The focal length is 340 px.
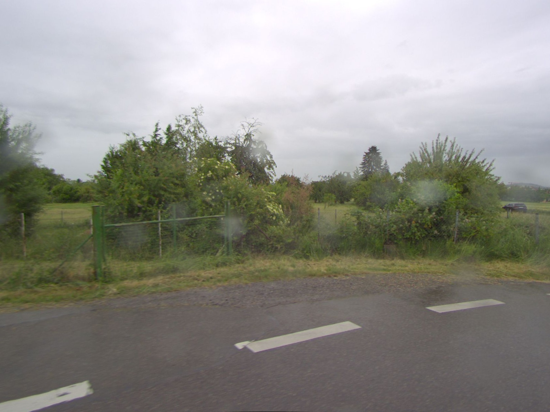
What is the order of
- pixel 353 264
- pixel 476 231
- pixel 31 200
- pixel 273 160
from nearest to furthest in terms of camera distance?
pixel 353 264 → pixel 476 231 → pixel 31 200 → pixel 273 160

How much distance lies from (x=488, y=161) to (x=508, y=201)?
2015 cm

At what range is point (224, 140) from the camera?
130 feet

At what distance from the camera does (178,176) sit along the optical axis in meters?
13.1

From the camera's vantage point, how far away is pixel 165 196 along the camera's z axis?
39.1ft

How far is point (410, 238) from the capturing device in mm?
9699

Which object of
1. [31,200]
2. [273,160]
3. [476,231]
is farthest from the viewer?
[273,160]

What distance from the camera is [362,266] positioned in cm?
799

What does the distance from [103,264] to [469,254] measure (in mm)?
8880

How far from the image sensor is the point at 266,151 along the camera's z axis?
42.7 meters

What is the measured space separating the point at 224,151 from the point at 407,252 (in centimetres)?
3472

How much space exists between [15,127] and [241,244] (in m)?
10.9

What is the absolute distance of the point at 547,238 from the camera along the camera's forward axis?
28.5ft

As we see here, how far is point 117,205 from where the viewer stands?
10.5 meters

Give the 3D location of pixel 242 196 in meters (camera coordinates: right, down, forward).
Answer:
(-0.93, -0.27, 9.60)

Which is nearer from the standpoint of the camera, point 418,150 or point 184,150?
point 184,150

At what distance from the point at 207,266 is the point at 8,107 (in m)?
11.4

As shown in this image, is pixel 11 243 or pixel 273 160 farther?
pixel 273 160

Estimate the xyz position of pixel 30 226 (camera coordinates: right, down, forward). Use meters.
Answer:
(-10.12, 0.83, 13.82)

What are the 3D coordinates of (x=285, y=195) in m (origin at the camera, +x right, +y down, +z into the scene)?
(0.57, -0.58, 19.59)

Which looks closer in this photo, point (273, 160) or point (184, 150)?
point (184, 150)

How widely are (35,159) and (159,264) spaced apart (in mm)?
10031

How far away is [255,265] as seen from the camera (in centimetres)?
763
